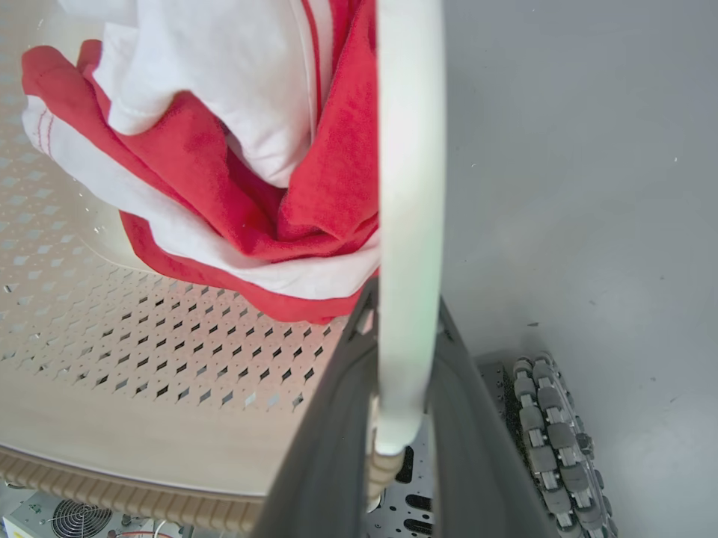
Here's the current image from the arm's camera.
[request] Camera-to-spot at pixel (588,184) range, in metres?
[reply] about 0.365 meters
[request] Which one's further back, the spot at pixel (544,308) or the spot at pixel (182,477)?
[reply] the spot at pixel (544,308)
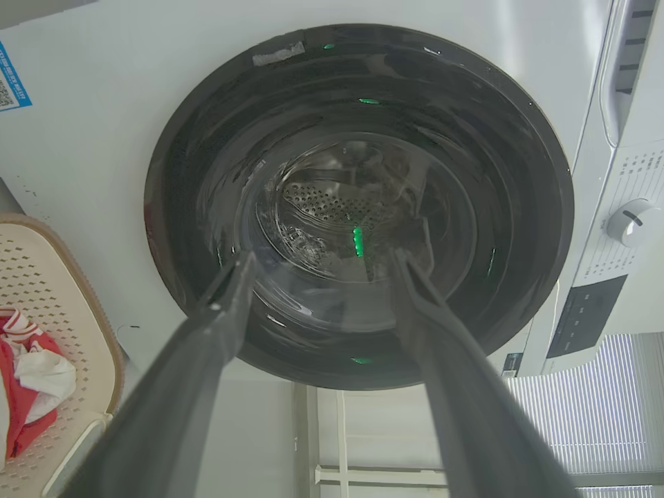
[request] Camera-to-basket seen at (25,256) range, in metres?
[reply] about 0.405 meters
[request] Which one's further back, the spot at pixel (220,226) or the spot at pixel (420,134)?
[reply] the spot at pixel (220,226)
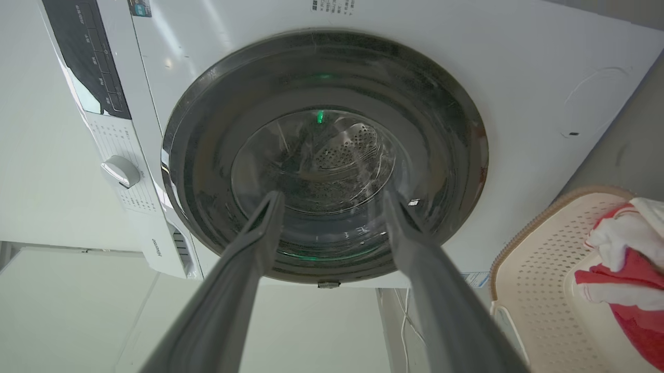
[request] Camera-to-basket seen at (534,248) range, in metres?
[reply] about 0.443 meters
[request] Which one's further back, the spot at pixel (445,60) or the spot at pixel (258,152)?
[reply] the spot at pixel (258,152)
